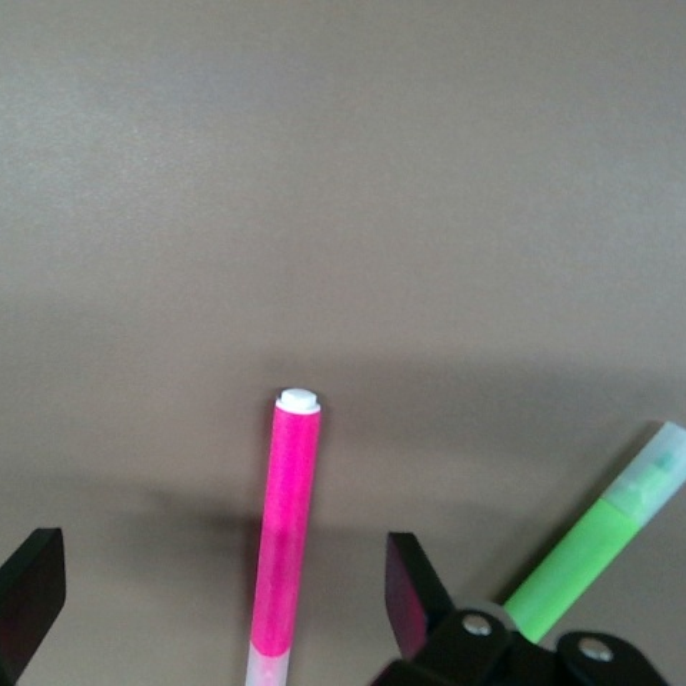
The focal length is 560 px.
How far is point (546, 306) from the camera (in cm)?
18.7
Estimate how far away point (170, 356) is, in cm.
19.6
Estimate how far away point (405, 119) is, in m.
0.181
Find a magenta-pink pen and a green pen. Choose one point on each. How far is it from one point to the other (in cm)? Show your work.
Magenta-pink pen: pixel (286, 530), depth ≈ 19.0 cm
Green pen: pixel (608, 536), depth ≈ 18.7 cm
Offset in the image plane ≈ 11.0 cm
Depth offset = 19.0 - 18.7 = 0.3 cm
Total distance = √(offset in the image plane² + depth offset²) = √(11.0² + 0.3²) = 11.0 cm
